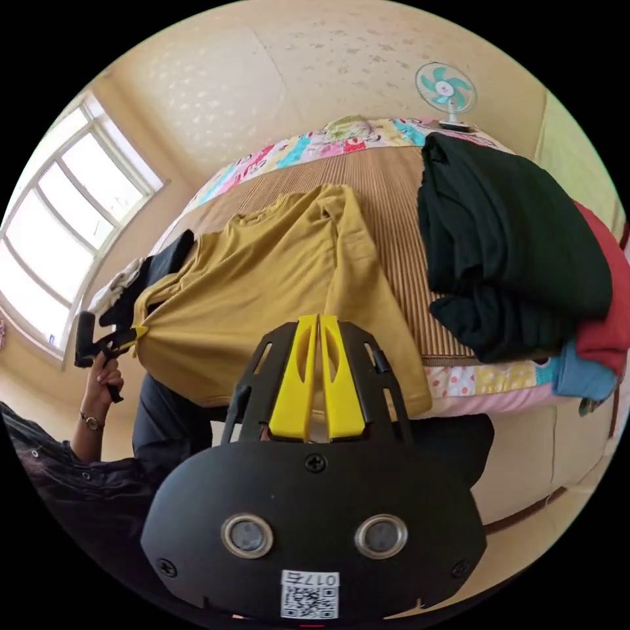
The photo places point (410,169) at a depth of 41 cm.
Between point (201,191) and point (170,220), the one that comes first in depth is point (201,191).
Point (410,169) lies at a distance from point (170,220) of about 213 cm.
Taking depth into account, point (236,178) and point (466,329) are 136 cm apart.
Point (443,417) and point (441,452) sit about 5 cm from each other.
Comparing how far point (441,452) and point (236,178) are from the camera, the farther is point (236,178).
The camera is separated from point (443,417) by 21 cm.
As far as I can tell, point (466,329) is 18 cm from the camera.
